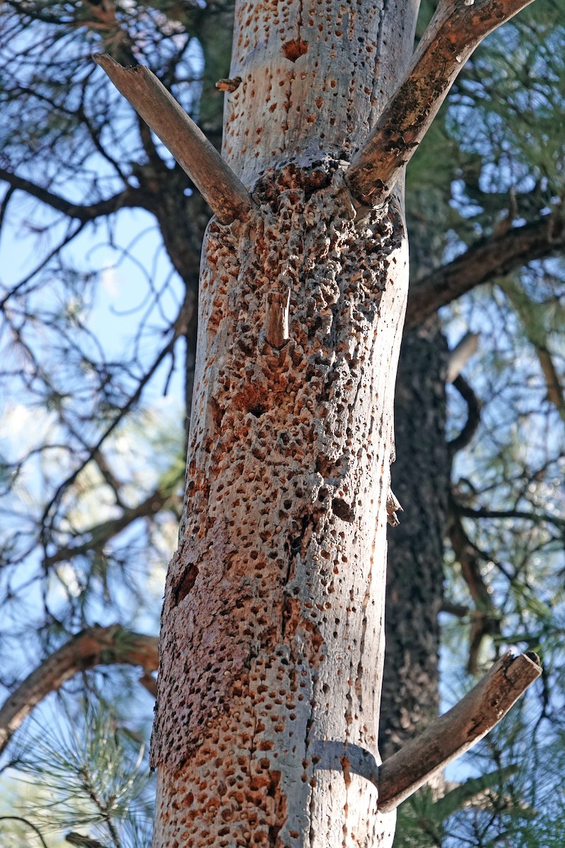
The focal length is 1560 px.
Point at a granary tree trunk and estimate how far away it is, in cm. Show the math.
Location: (289, 457)
Opposite edges: (260, 843), (319, 6)
Apparent size = √((319 − 260)² + (843 − 6)²) = 839 px
Actual size ≈ 150.0 cm
Distance from the camera = focal length × actual size ÷ apparent size = 1560 × 150.0 ÷ 839 = 278.9 cm
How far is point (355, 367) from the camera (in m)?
2.852
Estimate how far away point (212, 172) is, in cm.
288.6
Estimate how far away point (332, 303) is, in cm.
287.1
